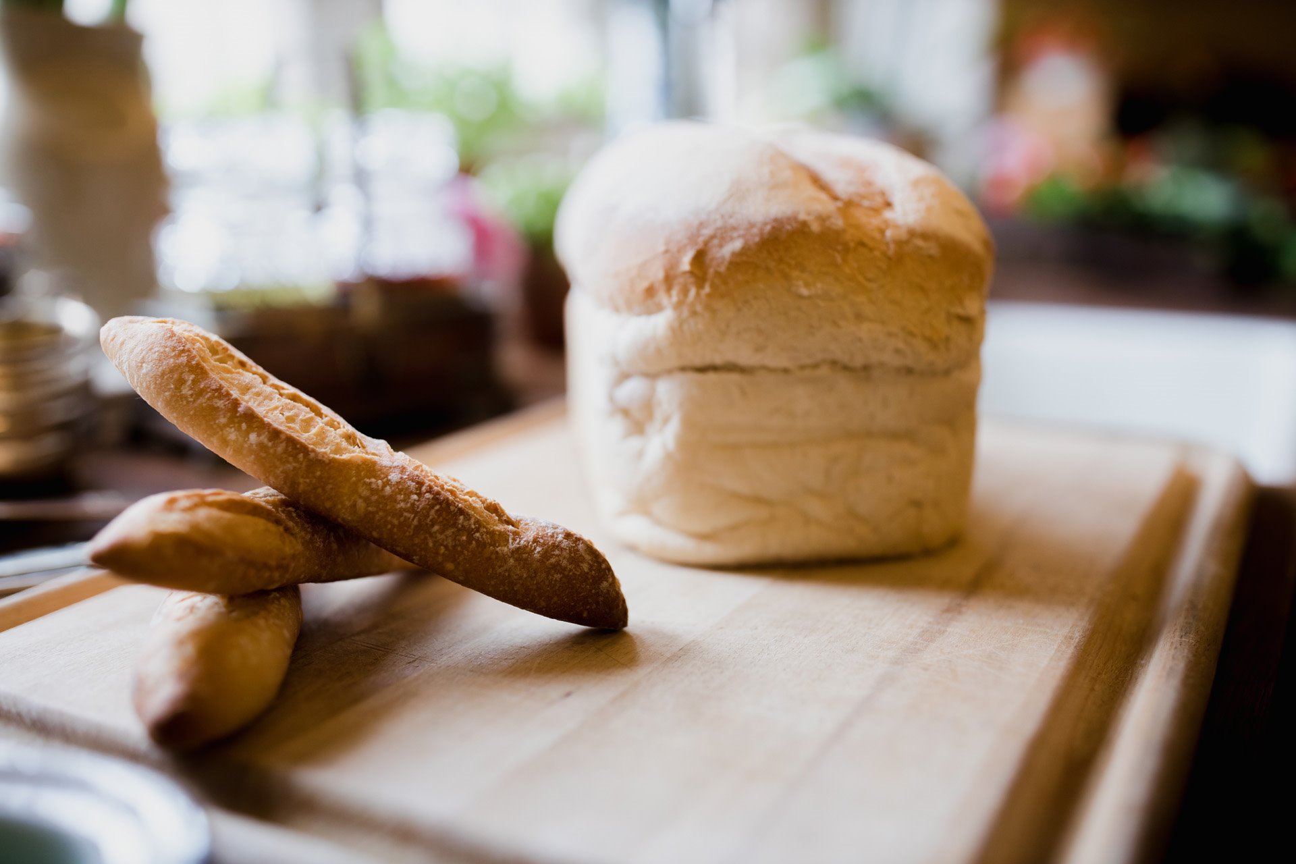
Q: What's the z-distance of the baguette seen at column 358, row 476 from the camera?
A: roughly 34.5 centimetres
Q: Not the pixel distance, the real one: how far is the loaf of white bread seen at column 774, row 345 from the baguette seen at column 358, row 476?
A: roughly 13.3 centimetres
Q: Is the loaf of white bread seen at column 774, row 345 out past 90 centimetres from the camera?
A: no
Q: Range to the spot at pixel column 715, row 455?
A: roughly 42.3 centimetres
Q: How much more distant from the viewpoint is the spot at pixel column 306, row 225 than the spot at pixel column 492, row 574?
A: roughly 22.5 centimetres
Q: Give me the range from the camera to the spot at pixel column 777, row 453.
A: roughly 42.2 centimetres
